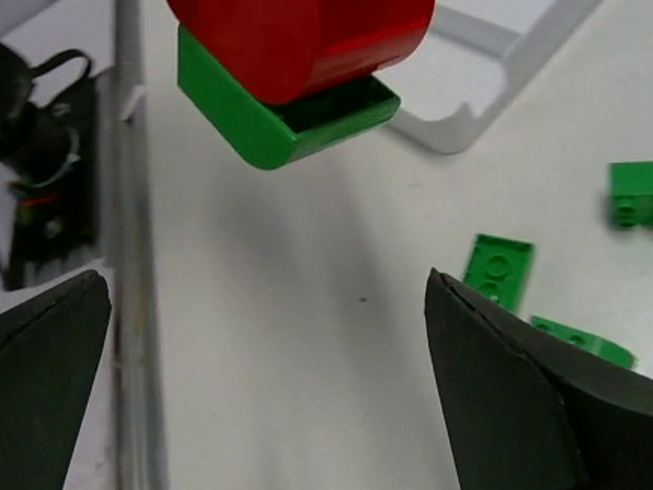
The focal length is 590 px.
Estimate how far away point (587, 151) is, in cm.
33.9
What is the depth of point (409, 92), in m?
0.416
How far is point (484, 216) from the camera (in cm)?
34.9
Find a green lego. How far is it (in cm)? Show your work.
Position in the image: (496, 272)
Opposite edges: (469, 261), (525, 278)
Size in the image = √((525 − 469)² + (278 − 261)²) = 59 px
Physical size ≈ 3.1 cm
Depth = focal length × physical size ÷ size in the image = 590 × 3.1 ÷ 59 = 31.0 cm
